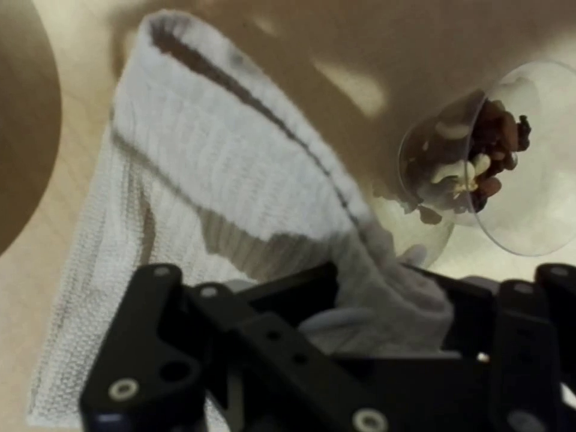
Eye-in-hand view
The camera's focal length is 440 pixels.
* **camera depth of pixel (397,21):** 251 millimeters
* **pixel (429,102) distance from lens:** 265 millimeters
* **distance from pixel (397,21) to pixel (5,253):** 231 millimeters
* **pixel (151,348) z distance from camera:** 87 millimeters
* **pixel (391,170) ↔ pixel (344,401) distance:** 199 millimeters
